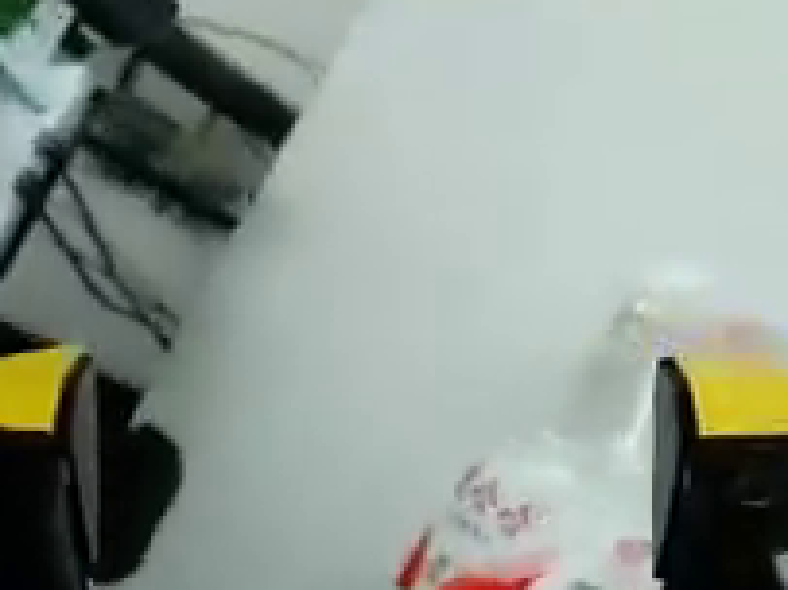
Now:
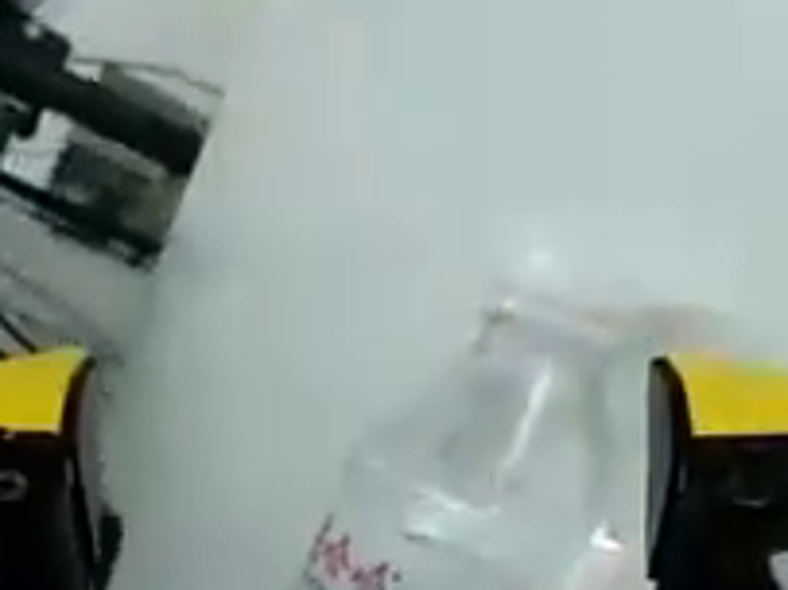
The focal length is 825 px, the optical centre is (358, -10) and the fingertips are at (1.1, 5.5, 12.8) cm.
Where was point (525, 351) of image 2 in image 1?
[646, 343]
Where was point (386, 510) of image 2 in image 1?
[532, 458]
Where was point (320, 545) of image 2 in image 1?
[465, 487]
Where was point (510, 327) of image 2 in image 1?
[639, 324]
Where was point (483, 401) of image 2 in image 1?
[592, 383]
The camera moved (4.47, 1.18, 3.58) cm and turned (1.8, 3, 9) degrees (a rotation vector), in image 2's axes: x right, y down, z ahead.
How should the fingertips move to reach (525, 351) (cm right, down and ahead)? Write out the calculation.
In image 1: (646, 343)
Lens distortion: too large to triangulate
Depth ≈ 14.7 cm
Right of the camera ≈ 3.3 cm
Down from the camera ≈ 7.0 cm
From the fingertips = (right, down, depth) - fingertips = (3.3, 7.0, 14.7) - (1.1, 5.5, 12.8) = (2.2, 1.5, 1.9) cm
Between the fingers? no
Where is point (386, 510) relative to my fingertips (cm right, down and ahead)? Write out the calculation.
In image 1: (532, 458)
Lens distortion: too large to triangulate
Depth ≈ 13.4 cm
Right of the camera ≈ 0.5 cm
Down from the camera ≈ 9.9 cm
From the fingertips = (right, down, depth) - fingertips = (0.5, 9.9, 13.4) - (1.1, 5.5, 12.8) = (-0.6, 4.4, 0.6) cm
Between the fingers? no
